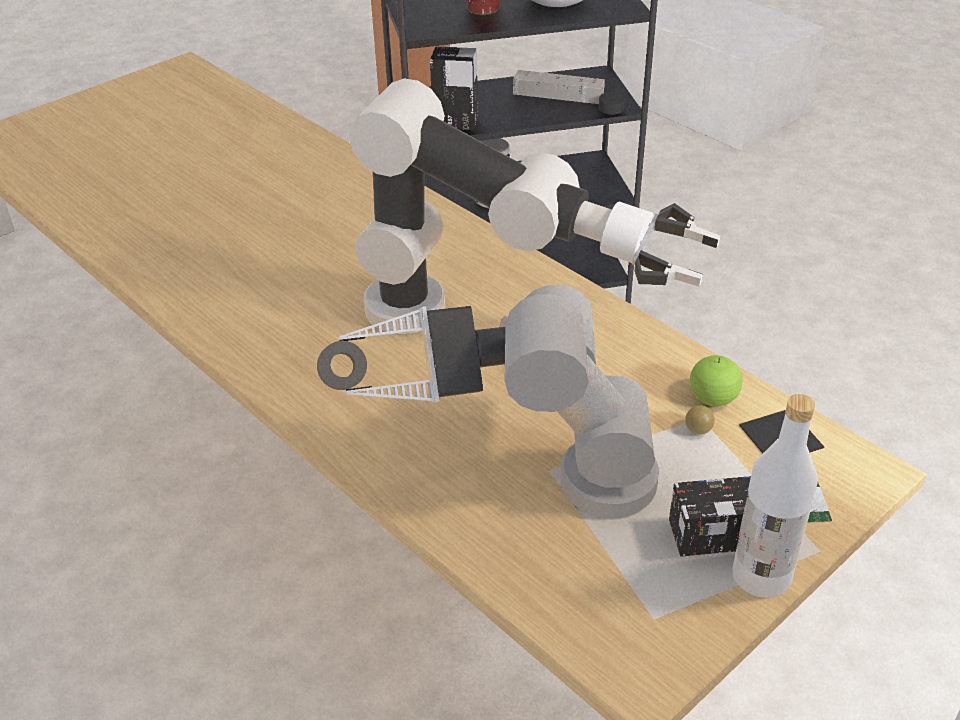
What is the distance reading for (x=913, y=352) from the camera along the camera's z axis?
286.8 centimetres

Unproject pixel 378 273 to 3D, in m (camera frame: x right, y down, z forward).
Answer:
(-0.161, -0.137, 1.782)

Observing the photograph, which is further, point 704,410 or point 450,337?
point 704,410

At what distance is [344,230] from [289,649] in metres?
0.831

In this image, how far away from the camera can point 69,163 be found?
7.471ft

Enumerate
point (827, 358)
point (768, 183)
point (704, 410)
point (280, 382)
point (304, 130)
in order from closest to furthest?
point (704, 410) → point (280, 382) → point (304, 130) → point (827, 358) → point (768, 183)

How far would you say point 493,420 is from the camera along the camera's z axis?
66.14 inches

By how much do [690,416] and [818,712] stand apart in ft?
2.630

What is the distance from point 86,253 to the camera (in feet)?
6.666

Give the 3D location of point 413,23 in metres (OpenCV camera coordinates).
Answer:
(-0.135, -0.683, 2.274)

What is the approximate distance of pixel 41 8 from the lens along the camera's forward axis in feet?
15.166

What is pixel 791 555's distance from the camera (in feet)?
4.516

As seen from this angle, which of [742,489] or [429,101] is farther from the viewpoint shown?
[429,101]

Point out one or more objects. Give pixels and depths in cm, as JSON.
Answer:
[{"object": "ball", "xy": [699, 419], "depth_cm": 162.1}, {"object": "bottle", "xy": [777, 507], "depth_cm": 131.6}]

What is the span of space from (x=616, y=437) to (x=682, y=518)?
135mm

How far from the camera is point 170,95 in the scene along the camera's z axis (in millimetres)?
2497

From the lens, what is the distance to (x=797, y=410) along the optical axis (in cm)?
124.7

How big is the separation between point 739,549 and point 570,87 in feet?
4.425
